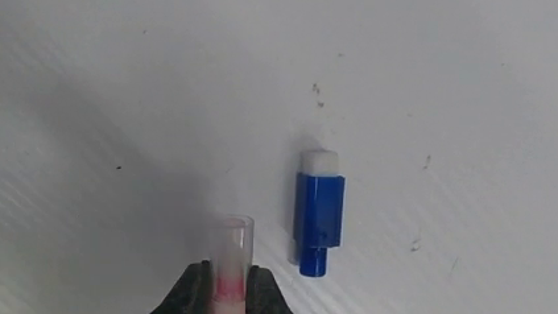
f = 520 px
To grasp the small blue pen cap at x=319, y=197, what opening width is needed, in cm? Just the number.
1.4
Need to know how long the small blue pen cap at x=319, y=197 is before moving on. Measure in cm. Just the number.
4.1
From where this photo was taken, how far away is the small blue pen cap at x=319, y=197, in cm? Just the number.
16.2
